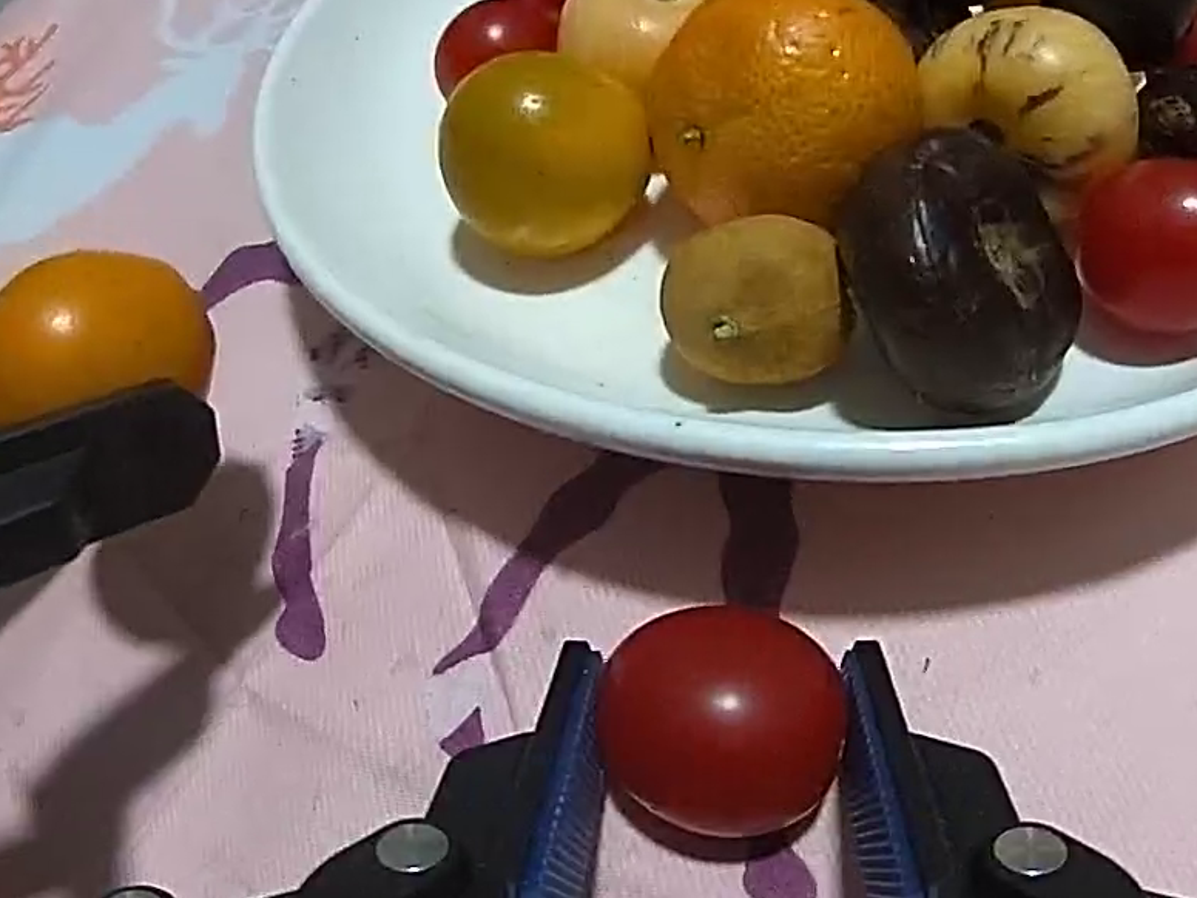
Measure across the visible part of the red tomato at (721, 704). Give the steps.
True size ~ 2.8 cm
Edges: (721, 605), (721, 837)
Size in pixels = 837 - 605 = 232 px
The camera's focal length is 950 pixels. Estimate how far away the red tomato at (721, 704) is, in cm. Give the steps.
Distance from the camera = focal length * true size / size in pixels = 950 * 2.8 / 232 = 11.5 cm
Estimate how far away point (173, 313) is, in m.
0.114
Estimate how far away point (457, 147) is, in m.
0.155
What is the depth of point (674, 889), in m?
0.115
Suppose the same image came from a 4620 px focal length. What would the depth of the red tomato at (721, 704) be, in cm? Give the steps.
Distance from the camera = focal length * true size / size in pixels = 4620 * 2.8 / 232 = 55.8 cm
